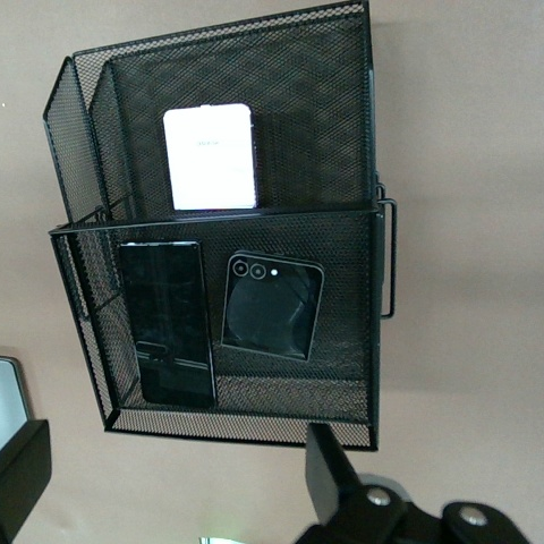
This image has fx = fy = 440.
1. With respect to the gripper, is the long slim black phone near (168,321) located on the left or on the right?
left
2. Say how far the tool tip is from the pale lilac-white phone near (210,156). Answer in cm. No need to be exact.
25
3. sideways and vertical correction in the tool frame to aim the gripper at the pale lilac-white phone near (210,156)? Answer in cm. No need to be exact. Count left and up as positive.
-1, 13
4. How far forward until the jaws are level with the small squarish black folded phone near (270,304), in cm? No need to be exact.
17
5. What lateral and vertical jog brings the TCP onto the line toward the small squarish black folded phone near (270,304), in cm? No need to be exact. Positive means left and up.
-6, 2
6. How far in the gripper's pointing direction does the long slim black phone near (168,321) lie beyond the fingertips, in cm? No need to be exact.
20
